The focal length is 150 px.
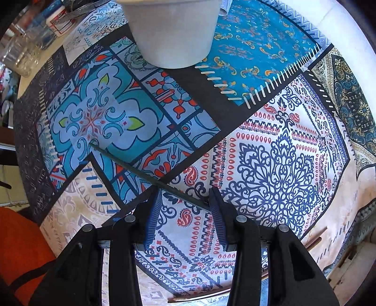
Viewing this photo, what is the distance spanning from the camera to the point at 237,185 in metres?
0.113

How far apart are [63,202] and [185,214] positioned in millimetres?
138

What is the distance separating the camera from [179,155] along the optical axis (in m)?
0.115

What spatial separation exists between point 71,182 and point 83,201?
0.024 m

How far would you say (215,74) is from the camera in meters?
0.118

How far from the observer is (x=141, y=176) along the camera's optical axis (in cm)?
11.5

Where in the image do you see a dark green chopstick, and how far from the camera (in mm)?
(132, 168), 116 mm

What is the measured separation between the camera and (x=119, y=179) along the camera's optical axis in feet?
0.380

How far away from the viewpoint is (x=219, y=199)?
0.309 ft

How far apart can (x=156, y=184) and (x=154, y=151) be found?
26mm

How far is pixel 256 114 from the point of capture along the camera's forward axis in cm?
11.5

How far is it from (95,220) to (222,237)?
0.120 meters

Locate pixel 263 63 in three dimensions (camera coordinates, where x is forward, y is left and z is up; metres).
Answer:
(0.118, -0.087, 0.101)

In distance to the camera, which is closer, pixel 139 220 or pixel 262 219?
pixel 139 220

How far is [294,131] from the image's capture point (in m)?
0.113

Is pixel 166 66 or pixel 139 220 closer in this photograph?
pixel 139 220

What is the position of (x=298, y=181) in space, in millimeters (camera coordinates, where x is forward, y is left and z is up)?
(110, -116, -26)
